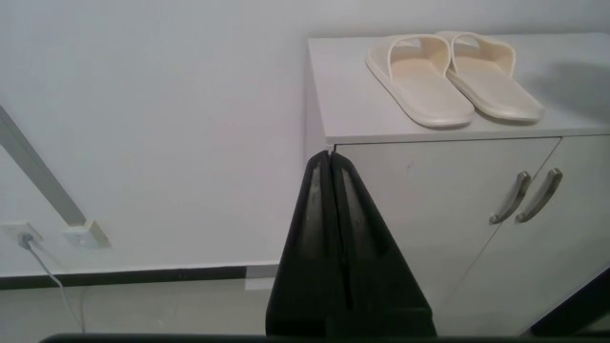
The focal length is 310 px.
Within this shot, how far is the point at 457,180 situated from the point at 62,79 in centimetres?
71.5

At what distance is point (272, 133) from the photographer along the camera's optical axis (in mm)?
708

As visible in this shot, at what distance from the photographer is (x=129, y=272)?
1.02m

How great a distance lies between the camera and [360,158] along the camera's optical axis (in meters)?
0.36

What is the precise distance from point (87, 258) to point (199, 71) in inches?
29.94

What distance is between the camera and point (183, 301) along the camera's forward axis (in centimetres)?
103.7

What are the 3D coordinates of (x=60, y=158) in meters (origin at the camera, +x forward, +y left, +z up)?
(0.709, 0.556, 0.038)

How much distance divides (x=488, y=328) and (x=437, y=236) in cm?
52.8

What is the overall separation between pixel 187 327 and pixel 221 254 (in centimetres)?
24.3

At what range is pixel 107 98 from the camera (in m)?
0.62

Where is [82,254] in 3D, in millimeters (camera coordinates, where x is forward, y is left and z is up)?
(954, 680, -246)

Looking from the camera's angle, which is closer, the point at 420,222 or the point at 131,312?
the point at 420,222

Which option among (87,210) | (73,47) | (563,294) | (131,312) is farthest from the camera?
(131,312)

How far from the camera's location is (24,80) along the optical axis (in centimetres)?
58.8

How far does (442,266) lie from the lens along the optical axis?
1.818 feet

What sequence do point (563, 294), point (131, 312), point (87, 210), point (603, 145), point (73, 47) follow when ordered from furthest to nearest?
point (131, 312)
point (87, 210)
point (563, 294)
point (73, 47)
point (603, 145)

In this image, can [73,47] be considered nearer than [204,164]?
Yes

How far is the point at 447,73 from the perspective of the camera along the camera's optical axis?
42.8 centimetres

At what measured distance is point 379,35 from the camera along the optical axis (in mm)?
590

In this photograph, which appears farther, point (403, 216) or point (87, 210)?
point (87, 210)

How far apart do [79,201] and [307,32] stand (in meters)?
0.71

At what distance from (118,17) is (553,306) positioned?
3.621 feet

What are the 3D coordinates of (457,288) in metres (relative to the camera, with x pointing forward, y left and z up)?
(0.621, -0.312, -0.228)
